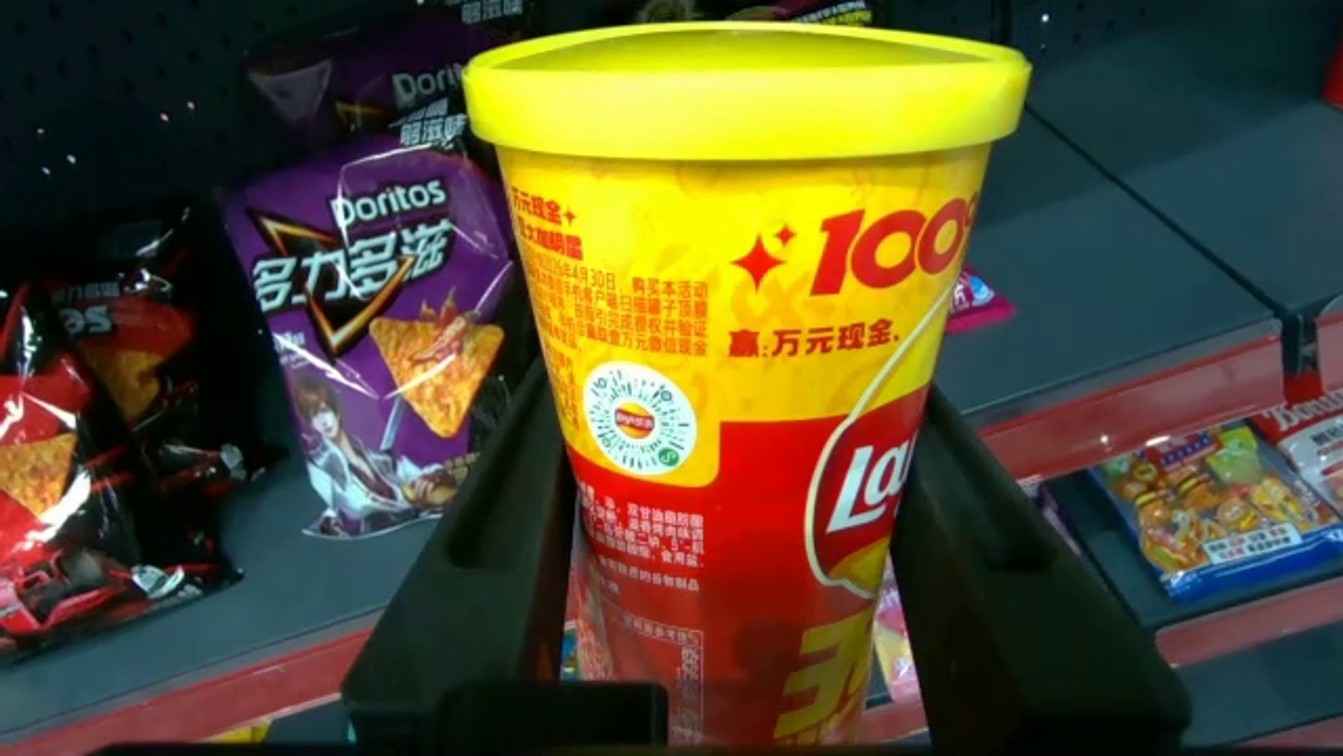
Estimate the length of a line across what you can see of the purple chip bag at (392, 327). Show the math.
Actual size ~ 13.0 cm
Edge pixels: (280, 358), (499, 299)
Size in the image = sqrt((499 - 280)**2 + (358 - 299)**2) = 227 px
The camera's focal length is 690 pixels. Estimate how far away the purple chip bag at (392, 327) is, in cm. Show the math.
Distance from the camera = focal length * actual size / size in the image = 690 * 13.0 / 227 = 39.5 cm
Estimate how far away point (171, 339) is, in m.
0.508
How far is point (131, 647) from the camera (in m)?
0.449
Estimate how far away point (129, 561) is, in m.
0.431
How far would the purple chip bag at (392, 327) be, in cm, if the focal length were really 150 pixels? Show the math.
Distance from the camera = focal length * actual size / size in the image = 150 * 13.0 / 227 = 8.6 cm
